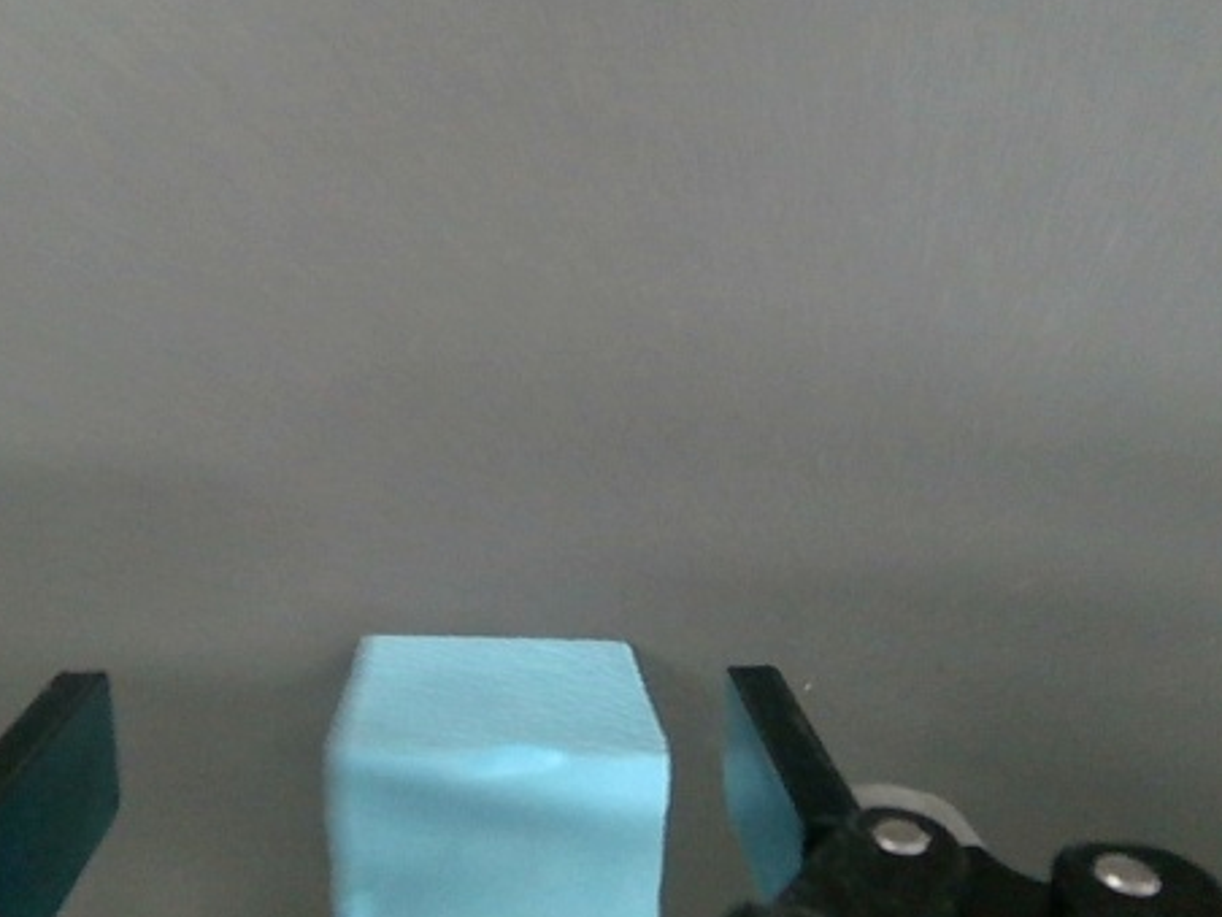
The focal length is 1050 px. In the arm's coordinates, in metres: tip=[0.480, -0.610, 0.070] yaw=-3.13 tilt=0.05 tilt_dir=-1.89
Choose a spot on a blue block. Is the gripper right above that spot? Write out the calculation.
Blue block: pixel (496, 769)
Going straight down, the gripper lands at: (441, 587)
Offset right in the image ≈ 0.012 m
Offset up in the image ≈ -0.022 m
Image right, in the arm's axes = (cos(yaw), sin(yaw)) = (cos(-3.13), sin(-3.13)) = (-1.000, -0.012)
Image up, in the arm's axes = (-sin(yaw), cos(yaw)) = (0.012, -1.000)
Move = offset right × image right + offset up × image up = 0.012 × (-1.000, -0.012) + (-0.022) × (0.012, -1.000) = (-0.012, 0.022) m
Goal = tip + move = (0.480, -0.610) + (-0.012, 0.022) = (0.468, -0.588) m
Distance to move = √((-0.012)² + 0.022²) = 0.025 m
Lined up (within 0.02 m)? 0.025 ≥ 0.02, so no
